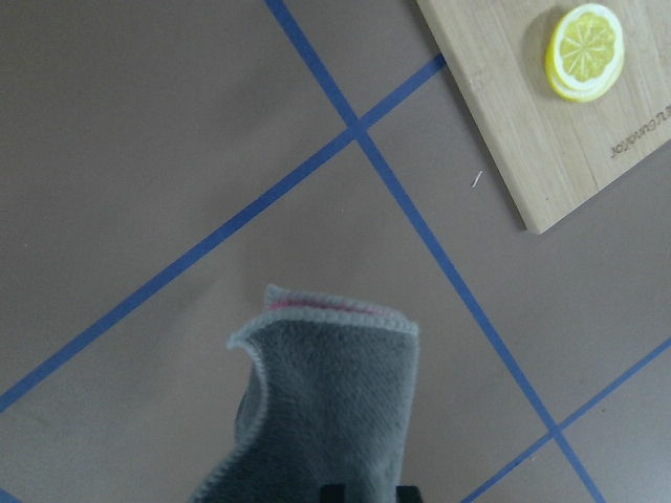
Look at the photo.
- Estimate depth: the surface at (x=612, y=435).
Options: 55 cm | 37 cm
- 55 cm
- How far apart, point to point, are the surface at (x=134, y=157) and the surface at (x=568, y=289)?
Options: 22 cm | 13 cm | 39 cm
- 39 cm
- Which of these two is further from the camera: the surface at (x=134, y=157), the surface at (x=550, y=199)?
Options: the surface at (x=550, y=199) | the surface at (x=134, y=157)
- the surface at (x=550, y=199)
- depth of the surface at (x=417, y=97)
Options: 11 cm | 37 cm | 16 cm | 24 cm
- 37 cm
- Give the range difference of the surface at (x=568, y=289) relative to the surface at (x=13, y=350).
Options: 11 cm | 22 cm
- 11 cm
